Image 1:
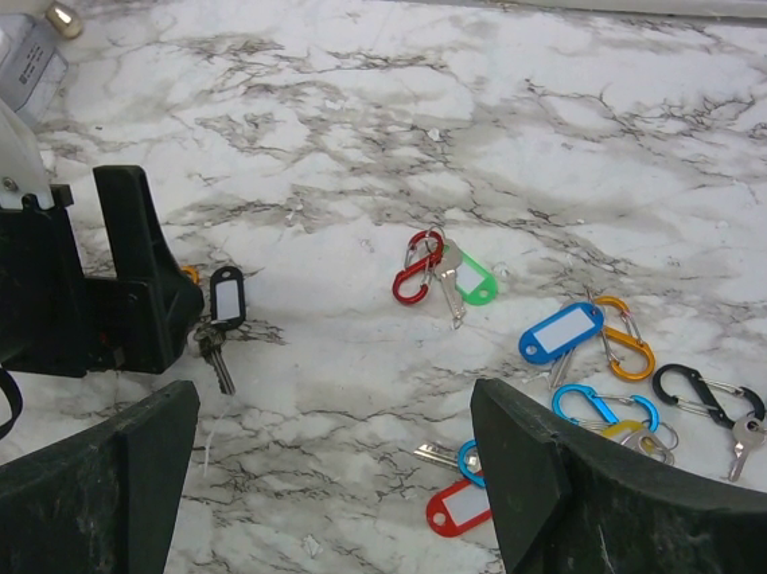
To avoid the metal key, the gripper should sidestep left.
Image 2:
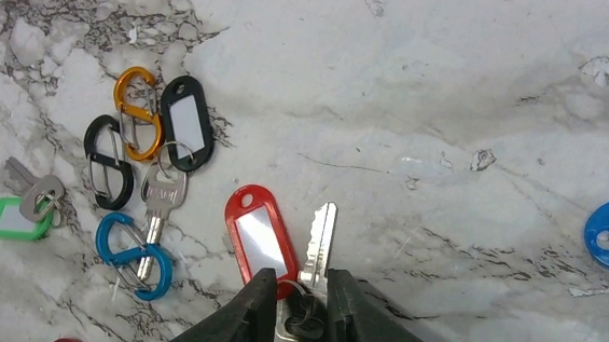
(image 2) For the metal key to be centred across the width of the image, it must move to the right.
